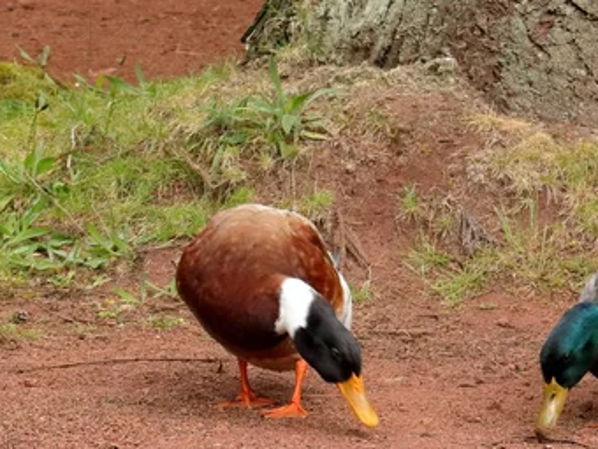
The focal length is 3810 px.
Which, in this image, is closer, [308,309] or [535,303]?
[308,309]

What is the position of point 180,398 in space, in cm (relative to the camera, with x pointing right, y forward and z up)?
(-44, 1403, -64)

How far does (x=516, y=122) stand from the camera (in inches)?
699

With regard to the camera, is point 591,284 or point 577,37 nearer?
point 591,284

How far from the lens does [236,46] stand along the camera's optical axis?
991 inches

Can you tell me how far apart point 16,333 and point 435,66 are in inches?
128

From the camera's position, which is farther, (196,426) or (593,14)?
(593,14)

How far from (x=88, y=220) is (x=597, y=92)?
250 cm

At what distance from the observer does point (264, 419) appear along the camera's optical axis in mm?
13408

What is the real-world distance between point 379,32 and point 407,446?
6.01m

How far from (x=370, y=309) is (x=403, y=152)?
1.46 meters

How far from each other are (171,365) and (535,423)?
2.22m

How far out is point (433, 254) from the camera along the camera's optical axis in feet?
55.7

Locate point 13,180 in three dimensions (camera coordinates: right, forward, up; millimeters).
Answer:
(-1328, 17772, 204)

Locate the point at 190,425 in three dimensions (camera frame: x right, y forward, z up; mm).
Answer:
(-372, 13125, -690)

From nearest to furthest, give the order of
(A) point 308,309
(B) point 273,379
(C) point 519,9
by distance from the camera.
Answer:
(A) point 308,309
(B) point 273,379
(C) point 519,9

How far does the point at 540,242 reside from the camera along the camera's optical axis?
16932mm

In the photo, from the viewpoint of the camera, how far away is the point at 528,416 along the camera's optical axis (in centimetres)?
1363

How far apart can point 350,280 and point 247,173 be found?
1.01m

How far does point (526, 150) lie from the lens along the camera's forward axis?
57.0ft

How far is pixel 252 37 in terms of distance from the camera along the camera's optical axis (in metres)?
19.5

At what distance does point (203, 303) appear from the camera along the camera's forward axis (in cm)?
1315

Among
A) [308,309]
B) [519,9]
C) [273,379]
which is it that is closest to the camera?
[308,309]
